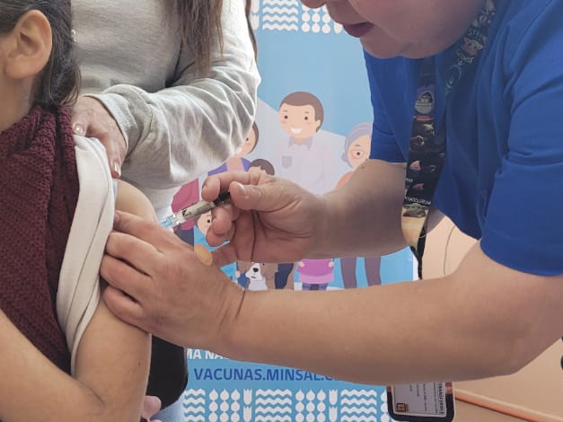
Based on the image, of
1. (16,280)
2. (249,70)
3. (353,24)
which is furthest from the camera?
(249,70)

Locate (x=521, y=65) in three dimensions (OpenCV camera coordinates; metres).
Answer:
(0.26, -0.16, 0.94)

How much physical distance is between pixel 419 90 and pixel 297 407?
1.71m

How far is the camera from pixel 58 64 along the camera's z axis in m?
1.03

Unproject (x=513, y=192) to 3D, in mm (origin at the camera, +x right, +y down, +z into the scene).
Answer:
(232, -19, 864)

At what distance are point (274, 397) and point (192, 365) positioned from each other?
283 millimetres

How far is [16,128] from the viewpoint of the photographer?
3.06 feet

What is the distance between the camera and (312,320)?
917mm

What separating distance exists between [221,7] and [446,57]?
360 mm

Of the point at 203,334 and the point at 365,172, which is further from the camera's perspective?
the point at 365,172

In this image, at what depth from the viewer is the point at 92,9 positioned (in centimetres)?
116

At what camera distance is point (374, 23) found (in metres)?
1.05

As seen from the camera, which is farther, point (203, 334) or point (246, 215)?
point (246, 215)

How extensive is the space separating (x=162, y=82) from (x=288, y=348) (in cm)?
54

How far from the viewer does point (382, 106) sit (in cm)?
142

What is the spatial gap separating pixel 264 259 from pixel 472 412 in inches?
140

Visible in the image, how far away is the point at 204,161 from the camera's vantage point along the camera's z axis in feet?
4.09

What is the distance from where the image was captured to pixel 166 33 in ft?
4.05

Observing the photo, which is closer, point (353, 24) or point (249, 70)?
point (353, 24)

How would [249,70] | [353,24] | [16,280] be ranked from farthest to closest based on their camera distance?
[249,70] > [353,24] > [16,280]

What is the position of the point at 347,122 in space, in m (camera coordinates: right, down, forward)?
(0.22, -0.29, 2.80)

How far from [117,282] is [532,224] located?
43 centimetres

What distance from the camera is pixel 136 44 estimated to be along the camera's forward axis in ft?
3.95
